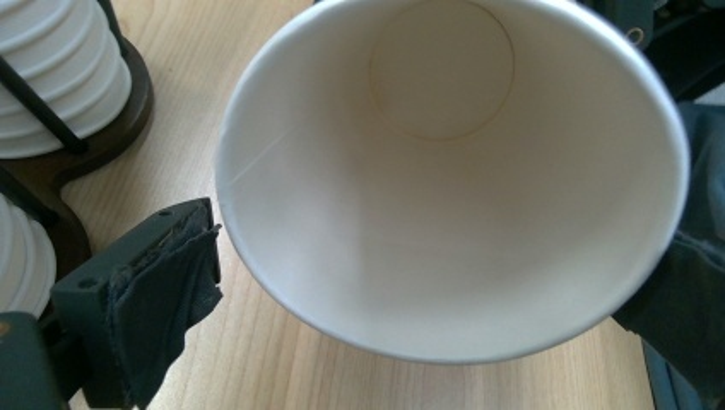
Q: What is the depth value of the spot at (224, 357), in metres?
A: That's 0.165 metres.
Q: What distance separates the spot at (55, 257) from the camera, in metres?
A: I'd estimate 0.156 metres.
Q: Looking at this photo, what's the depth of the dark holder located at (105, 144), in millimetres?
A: I'd say 183 millimetres.
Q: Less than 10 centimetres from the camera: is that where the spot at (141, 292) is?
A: yes
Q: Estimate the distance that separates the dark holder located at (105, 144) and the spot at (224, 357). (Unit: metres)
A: I get 0.121 metres.
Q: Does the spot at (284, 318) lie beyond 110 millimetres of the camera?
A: yes
